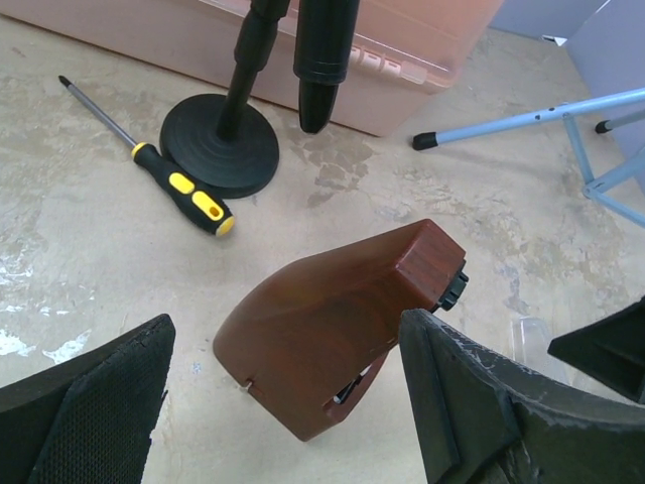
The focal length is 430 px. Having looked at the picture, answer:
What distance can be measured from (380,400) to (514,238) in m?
0.270

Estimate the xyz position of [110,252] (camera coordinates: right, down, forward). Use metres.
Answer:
(-0.162, 0.008, 0.327)

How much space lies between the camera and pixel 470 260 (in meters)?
0.470

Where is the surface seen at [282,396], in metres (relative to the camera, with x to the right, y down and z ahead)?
(-0.027, 0.106, 0.295)

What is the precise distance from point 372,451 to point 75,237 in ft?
0.929

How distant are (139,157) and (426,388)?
315 mm

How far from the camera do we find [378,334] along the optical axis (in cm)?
20.5

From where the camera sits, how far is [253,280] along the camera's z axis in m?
0.363

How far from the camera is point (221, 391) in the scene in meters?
0.316

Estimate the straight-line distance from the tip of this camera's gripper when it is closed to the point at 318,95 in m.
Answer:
0.155

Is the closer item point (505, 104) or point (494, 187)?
point (494, 187)

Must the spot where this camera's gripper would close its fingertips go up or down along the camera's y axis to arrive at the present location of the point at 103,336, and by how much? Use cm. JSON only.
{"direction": "down", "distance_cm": 4.0}

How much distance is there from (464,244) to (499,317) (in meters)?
0.085

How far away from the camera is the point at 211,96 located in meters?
0.408

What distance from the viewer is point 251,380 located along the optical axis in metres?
0.307

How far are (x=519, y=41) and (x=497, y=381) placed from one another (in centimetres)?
79.6

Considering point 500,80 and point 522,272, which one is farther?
point 500,80

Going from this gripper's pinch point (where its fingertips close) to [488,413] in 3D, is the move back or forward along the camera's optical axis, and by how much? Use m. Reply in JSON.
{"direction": "back", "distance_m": 0.067}

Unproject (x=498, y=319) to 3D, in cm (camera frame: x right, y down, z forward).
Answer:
(18.3, 8.0, 45.2)

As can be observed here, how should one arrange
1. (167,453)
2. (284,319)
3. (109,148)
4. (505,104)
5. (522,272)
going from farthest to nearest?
(505,104)
(522,272)
(109,148)
(167,453)
(284,319)

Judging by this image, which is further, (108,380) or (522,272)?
(522,272)

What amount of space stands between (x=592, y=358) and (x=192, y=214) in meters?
0.317

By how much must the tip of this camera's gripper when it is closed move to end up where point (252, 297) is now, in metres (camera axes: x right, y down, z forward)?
(-0.035, 0.009, 0.127)

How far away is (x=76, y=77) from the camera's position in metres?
0.379

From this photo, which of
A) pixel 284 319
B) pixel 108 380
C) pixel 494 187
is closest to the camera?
pixel 108 380

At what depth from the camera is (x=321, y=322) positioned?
22.5 centimetres

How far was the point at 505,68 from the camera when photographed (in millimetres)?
674
